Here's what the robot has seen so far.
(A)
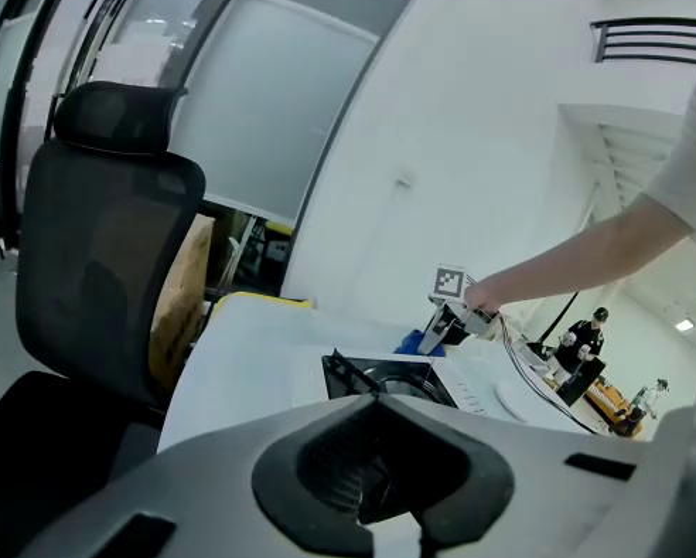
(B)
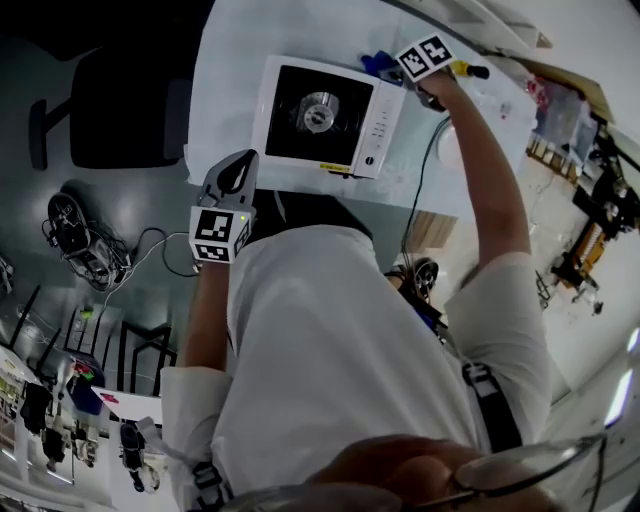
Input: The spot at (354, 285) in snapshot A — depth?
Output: Close to 117.2 cm.
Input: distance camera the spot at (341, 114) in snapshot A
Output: 98.6 cm.
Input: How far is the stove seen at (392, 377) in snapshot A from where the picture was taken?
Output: Estimated at 29.5 cm.
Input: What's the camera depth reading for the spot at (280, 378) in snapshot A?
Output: Depth: 33.0 cm.
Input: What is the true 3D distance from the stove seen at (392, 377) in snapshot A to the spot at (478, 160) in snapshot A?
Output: It comes to 125.5 cm.
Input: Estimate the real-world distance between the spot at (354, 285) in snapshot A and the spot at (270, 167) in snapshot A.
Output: Approximately 82.7 cm.
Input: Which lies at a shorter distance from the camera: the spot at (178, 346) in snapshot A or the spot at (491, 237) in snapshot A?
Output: Pretty sure it's the spot at (178, 346) in snapshot A.
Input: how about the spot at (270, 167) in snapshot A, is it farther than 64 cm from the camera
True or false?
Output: True.
